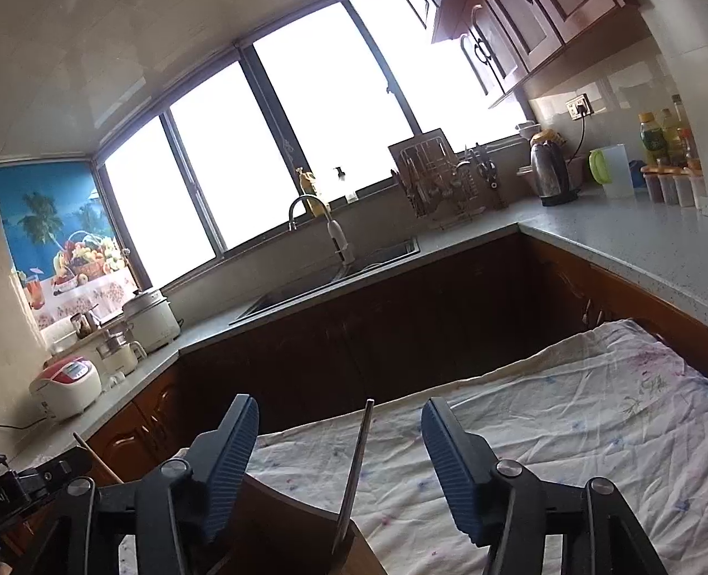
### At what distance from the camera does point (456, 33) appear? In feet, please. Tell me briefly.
The range from the camera to point (456, 33) is 4.2ft.

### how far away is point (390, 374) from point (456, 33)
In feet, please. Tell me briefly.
Going straight from point (456, 33) to point (390, 374) covers 5.2ft.

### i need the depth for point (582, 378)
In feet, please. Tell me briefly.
The camera sees point (582, 378) at a depth of 1.1ft.

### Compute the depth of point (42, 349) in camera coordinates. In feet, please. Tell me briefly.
Point (42, 349) sits 3.6ft from the camera.

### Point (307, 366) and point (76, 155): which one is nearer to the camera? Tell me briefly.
Comparing how far point (307, 366) and point (76, 155) are from the camera, the nearer is point (307, 366).

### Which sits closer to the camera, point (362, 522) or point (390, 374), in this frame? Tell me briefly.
Of point (362, 522) and point (390, 374), the camera is closer to point (362, 522).

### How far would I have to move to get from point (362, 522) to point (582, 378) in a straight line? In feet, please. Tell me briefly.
The segment joining point (362, 522) and point (582, 378) has a length of 1.0ft.

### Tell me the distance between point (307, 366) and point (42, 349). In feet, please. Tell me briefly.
As the crow flies, point (307, 366) to point (42, 349) is 4.3ft.

